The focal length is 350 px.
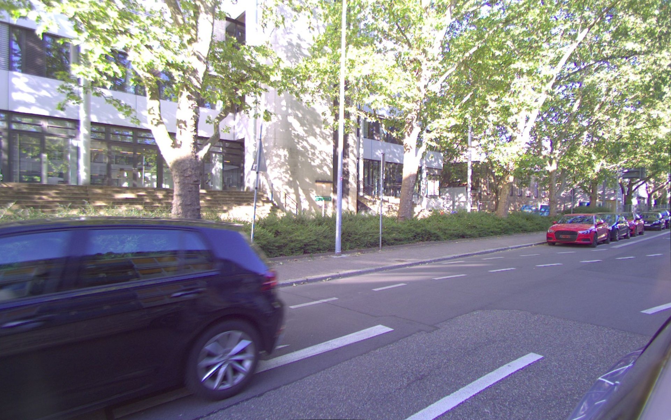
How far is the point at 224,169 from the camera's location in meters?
21.9

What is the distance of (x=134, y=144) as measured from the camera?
1873cm

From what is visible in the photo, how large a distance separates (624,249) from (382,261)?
33.4 ft

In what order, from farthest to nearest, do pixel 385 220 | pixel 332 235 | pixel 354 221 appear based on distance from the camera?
pixel 385 220 → pixel 354 221 → pixel 332 235

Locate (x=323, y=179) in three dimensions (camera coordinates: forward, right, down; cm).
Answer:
(2068, -43, -152)

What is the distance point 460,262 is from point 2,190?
1528 cm

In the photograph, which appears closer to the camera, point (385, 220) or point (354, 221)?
point (354, 221)

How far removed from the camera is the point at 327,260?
9538 millimetres

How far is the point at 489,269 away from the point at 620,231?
1429 cm

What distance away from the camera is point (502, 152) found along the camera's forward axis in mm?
19339

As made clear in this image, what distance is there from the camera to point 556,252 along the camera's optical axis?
40.7 ft

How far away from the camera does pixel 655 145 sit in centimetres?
2953

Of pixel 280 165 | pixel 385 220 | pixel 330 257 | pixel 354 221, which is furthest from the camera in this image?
pixel 280 165

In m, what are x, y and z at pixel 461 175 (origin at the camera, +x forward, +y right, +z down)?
(41.99, 15.76, -3.60)

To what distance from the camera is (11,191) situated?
11973 millimetres

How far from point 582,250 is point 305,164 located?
43.9 feet

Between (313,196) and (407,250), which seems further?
(313,196)

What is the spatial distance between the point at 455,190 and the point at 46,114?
42.3 meters

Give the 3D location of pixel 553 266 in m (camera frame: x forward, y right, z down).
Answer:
(9.16, 5.87, 1.54)

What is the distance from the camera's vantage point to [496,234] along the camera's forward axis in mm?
17595

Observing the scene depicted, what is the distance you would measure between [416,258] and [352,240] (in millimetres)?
2196

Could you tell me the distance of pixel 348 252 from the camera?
433 inches
